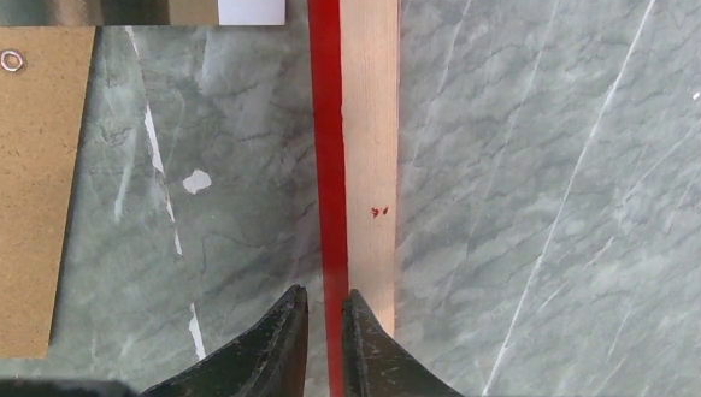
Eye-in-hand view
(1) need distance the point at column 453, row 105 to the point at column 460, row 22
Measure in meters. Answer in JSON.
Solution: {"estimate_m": 0.024}
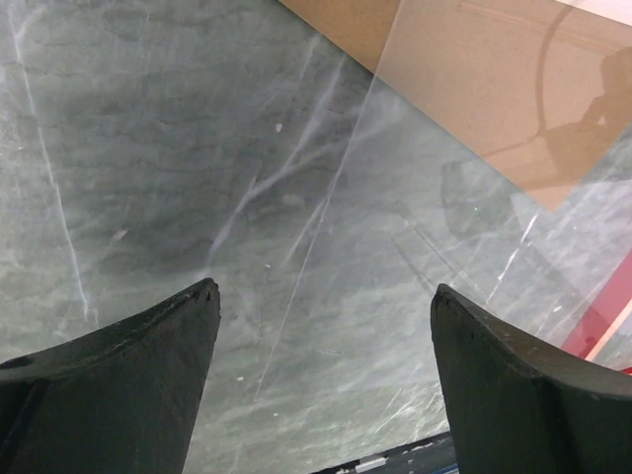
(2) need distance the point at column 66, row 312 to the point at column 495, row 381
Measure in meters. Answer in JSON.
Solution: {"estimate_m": 0.140}
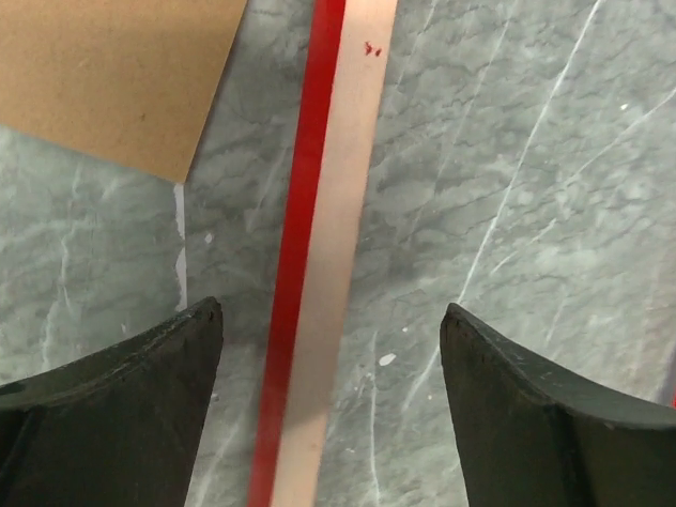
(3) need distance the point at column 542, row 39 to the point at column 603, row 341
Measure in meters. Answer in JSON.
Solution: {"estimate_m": 0.187}
